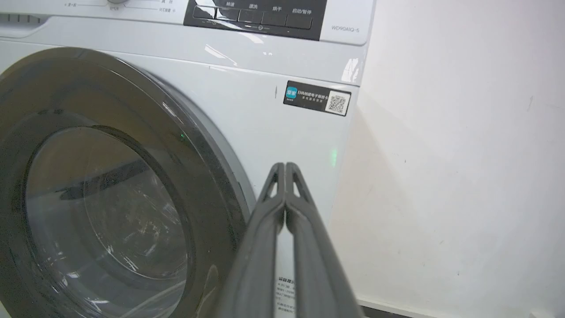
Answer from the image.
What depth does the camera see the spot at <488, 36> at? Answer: The spot at <488, 36> sits 56.6 cm from the camera.
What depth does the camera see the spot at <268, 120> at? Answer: The spot at <268, 120> sits 23.1 cm from the camera.
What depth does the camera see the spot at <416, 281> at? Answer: The spot at <416, 281> sits 74.6 cm from the camera.
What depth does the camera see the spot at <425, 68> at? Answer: The spot at <425, 68> sits 63.0 cm from the camera.
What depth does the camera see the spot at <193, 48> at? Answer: The spot at <193, 48> sits 23.0 cm from the camera.
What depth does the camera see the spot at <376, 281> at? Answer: The spot at <376, 281> sits 76.6 cm from the camera.
